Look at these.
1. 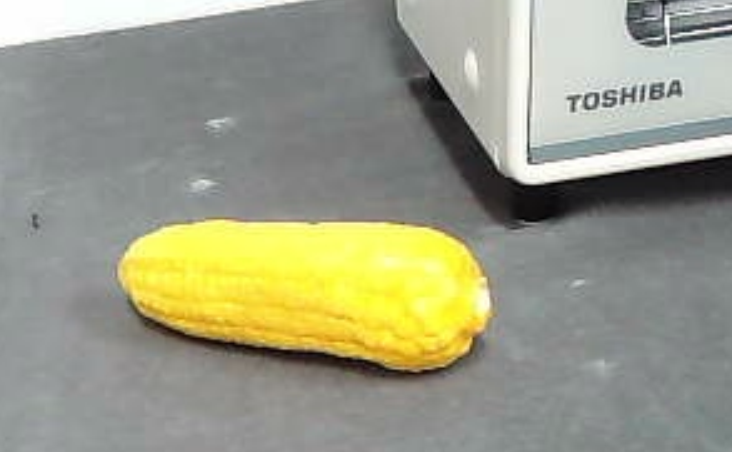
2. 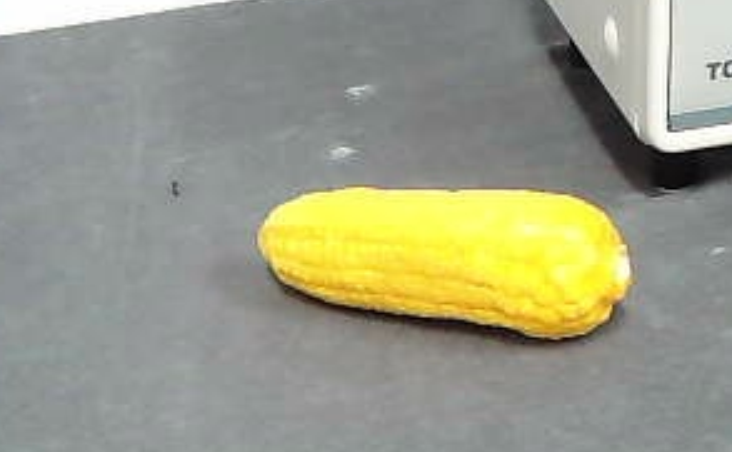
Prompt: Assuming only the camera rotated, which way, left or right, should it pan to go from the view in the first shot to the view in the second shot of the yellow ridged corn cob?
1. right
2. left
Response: 2.

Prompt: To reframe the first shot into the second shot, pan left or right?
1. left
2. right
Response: 1.

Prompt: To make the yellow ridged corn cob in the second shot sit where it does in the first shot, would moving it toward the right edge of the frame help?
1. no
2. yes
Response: 1.

